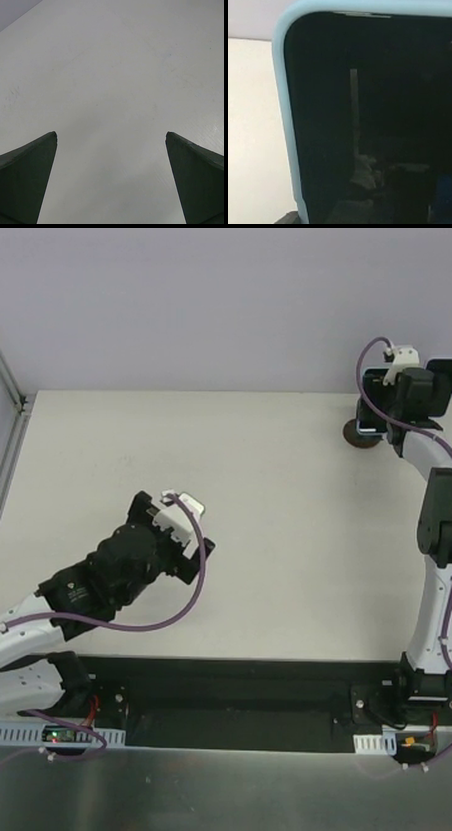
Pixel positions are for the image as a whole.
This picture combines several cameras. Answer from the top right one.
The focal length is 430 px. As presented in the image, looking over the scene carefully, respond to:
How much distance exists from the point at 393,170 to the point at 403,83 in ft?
0.089

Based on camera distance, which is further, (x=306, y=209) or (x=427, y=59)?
(x=306, y=209)

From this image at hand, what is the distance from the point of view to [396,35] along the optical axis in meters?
0.103

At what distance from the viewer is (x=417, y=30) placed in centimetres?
10.2

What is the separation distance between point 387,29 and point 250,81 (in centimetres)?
21.8

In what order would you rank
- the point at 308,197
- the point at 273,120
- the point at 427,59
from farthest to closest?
1. the point at 273,120
2. the point at 308,197
3. the point at 427,59

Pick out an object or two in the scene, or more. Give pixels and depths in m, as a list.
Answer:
- light-blue case (418, 1): 0.100 m

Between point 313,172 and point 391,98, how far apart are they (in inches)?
1.31

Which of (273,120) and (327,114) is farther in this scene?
(273,120)

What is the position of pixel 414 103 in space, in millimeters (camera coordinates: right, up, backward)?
(19, 2, -111)

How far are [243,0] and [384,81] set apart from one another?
0.201 meters

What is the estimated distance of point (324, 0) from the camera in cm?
10.4

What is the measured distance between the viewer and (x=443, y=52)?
0.337 feet

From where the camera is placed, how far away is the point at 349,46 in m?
0.107

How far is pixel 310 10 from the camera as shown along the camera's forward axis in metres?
0.105

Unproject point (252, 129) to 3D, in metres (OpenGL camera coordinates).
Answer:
(-0.056, -0.012, -0.293)

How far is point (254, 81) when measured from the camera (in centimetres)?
30.9

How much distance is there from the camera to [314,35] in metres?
0.108
